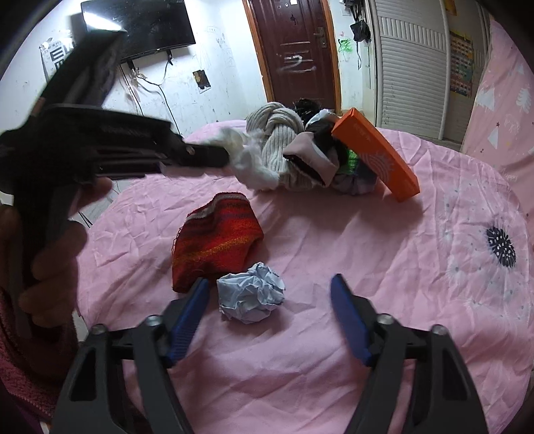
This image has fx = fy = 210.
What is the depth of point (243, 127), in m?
0.32
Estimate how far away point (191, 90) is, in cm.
128.8
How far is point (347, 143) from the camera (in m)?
0.14
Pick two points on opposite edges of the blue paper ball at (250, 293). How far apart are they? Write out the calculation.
Physical size ≈ 3.0 cm
Opposite edges: (242, 272), (261, 320)
Apparent size = √((261 − 242)² + (320 − 272)²) = 52 px
